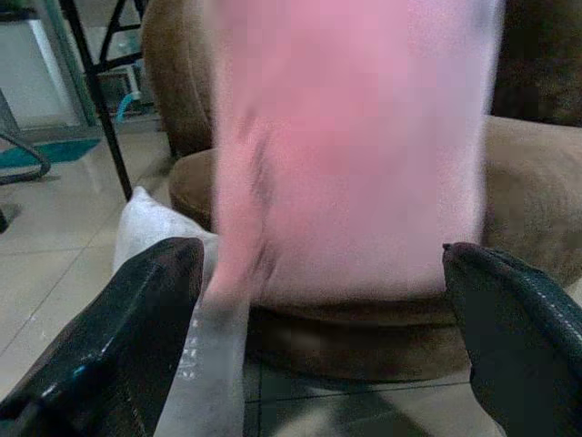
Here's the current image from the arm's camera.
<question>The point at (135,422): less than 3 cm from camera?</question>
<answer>no</answer>
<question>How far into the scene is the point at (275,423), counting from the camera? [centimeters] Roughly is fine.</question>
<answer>about 60 cm</answer>
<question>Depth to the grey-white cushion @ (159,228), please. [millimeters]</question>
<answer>about 444 mm</answer>
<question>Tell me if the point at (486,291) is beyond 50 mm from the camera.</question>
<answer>yes</answer>
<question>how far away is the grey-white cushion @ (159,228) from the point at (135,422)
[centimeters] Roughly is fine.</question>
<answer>about 40 cm</answer>
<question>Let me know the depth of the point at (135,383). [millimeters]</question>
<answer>about 64 mm</answer>
